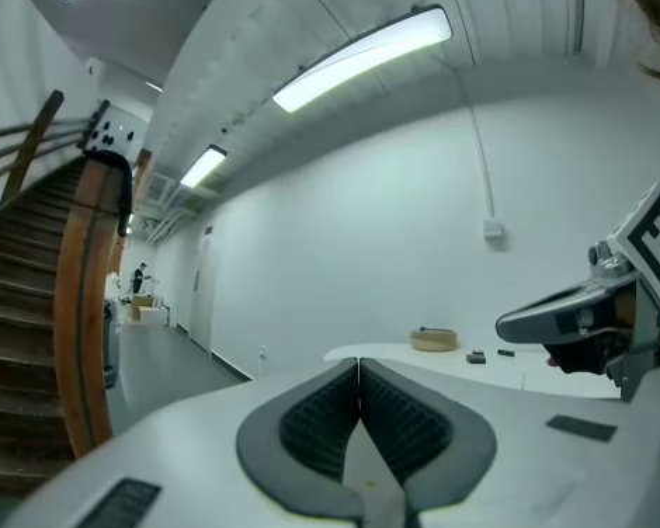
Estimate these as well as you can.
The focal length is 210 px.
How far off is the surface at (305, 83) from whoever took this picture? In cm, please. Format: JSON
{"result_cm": 112.3}

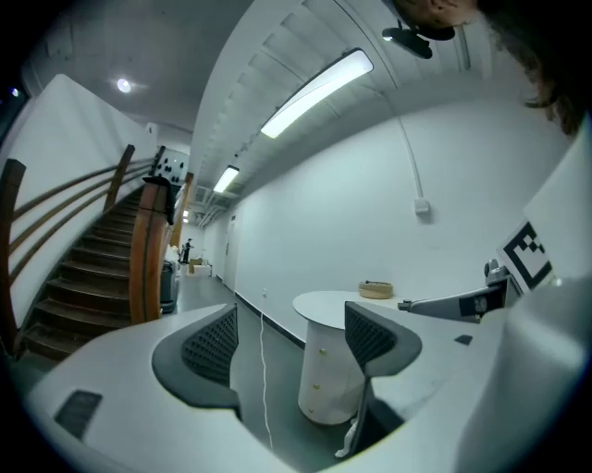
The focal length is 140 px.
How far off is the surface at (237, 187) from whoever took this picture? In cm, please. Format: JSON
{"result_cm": 350.3}

